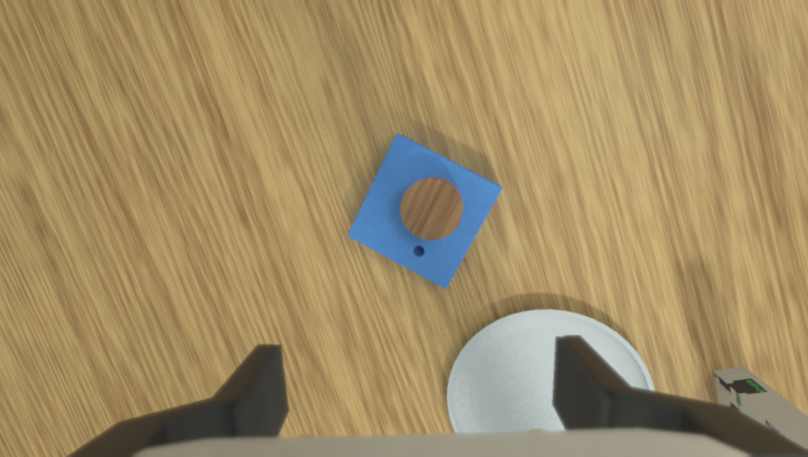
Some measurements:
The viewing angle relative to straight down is 14 degrees.
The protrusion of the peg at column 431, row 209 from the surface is 2 cm.
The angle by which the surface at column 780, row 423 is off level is 90 degrees.
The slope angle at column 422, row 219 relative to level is 0 degrees.
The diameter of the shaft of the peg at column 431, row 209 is 4 cm.
